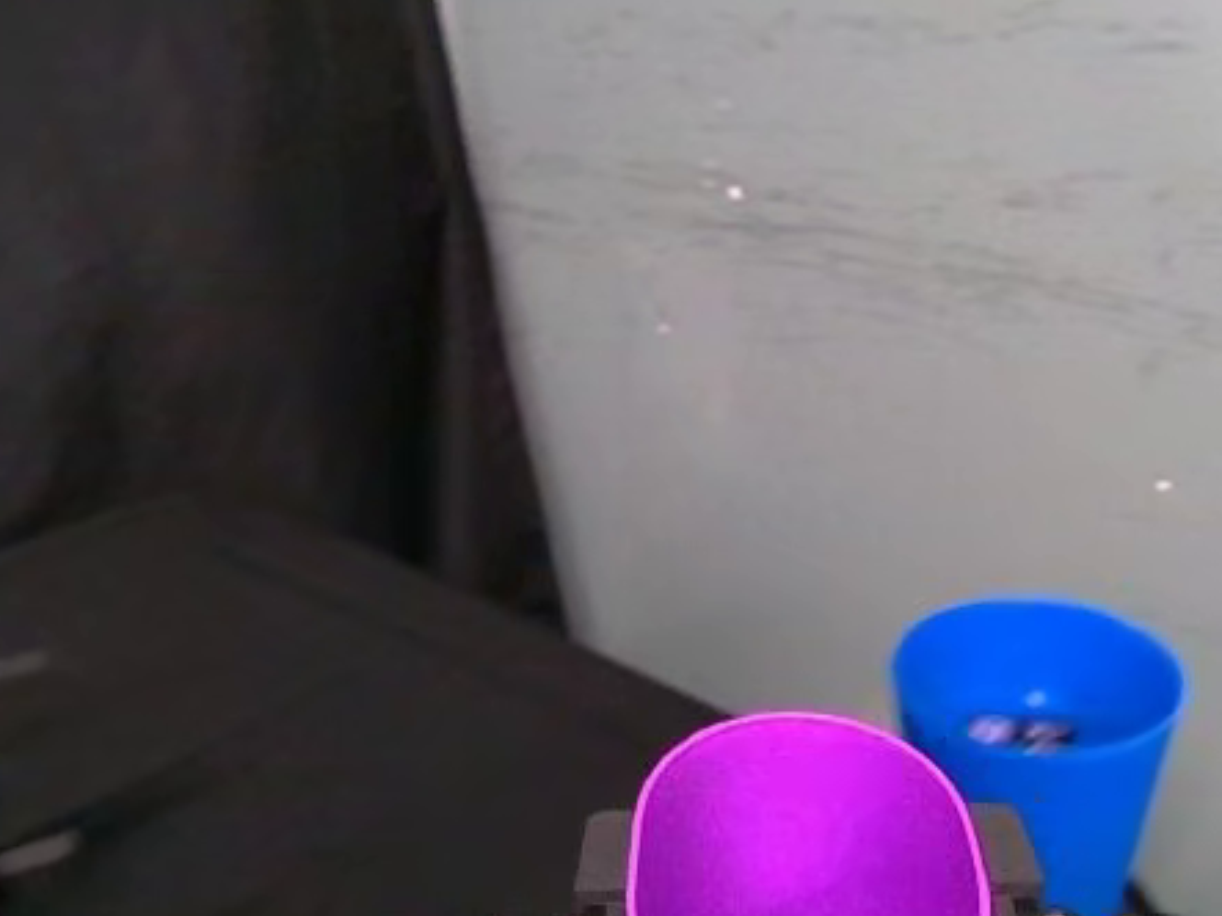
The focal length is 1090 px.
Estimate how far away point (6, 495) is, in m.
0.716
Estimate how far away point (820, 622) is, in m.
0.859
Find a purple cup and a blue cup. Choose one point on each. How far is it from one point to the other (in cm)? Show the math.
Purple cup: at (809, 892), depth ≈ 17.4 cm
Blue cup: at (1041, 702), depth ≈ 27.4 cm
Gap in the image plane ≈ 6.7 cm
Depth gap = 27.4 - 17.4 = 10.0 cm
Total distance = sqrt(gap in the image plane^2 + depth gap^2) = sqrt(6.7^2 + 10.0^2) = 12.0 cm
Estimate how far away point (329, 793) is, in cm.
48.4
